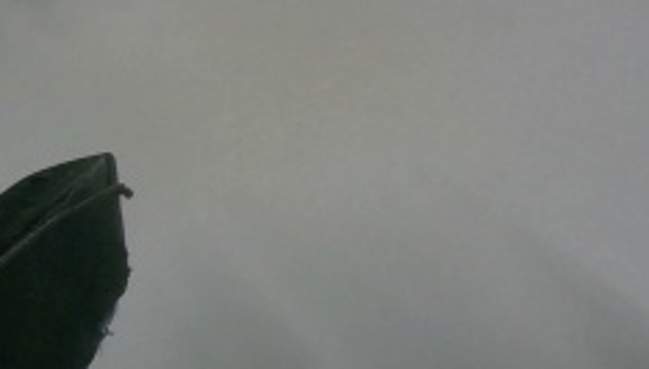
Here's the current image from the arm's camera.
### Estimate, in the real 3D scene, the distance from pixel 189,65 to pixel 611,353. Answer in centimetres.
18.3

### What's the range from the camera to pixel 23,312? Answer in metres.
0.070

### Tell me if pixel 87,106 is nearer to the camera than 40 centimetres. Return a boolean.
true

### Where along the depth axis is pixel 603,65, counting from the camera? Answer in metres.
0.233

